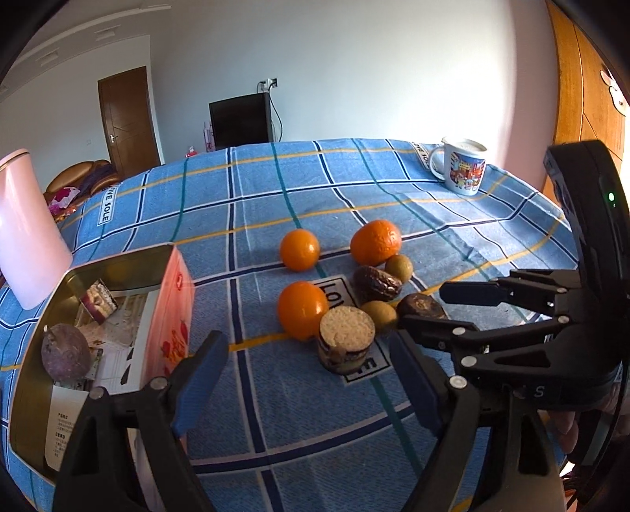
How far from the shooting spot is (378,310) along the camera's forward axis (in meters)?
0.151

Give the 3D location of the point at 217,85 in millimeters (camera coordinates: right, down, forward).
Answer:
(-847, -1722, 1644)

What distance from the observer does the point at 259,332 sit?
16.3cm

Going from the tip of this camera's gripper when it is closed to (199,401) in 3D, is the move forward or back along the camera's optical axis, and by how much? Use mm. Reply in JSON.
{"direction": "back", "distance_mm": 56}

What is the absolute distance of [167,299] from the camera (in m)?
0.137

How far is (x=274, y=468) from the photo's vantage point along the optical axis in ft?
0.305

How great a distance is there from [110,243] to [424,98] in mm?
1296

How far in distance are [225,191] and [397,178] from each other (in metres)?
0.293

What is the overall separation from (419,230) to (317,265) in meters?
0.136

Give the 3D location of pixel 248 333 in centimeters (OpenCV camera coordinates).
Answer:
(-4.2, 4.5, 16.3)

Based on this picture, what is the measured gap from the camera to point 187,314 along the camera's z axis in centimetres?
16.7

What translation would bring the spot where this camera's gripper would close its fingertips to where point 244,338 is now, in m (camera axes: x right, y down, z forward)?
(-0.044, 0.013, 0.030)

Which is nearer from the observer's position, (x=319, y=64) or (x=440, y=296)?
(x=440, y=296)

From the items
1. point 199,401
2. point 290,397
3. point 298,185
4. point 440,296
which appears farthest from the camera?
point 298,185

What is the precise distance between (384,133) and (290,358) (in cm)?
130.5

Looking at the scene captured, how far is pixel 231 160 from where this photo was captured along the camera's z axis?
14.03 inches

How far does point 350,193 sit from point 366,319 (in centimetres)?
25.2

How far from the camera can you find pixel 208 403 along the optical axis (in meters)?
0.122

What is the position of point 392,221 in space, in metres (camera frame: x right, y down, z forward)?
(0.104, -0.060, 0.281)

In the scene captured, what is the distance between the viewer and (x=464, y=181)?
35.5cm

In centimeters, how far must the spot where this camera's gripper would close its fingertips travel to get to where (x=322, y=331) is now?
0.9

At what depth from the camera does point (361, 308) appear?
0.508ft

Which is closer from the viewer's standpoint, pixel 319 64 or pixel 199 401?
pixel 199 401

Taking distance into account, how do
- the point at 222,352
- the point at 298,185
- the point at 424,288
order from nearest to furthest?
the point at 222,352 → the point at 424,288 → the point at 298,185

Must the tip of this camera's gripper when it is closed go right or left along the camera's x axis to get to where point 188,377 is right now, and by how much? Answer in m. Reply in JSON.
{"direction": "left", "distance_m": 0.043}

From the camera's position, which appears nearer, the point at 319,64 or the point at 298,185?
the point at 298,185

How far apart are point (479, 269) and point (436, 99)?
3.596 feet
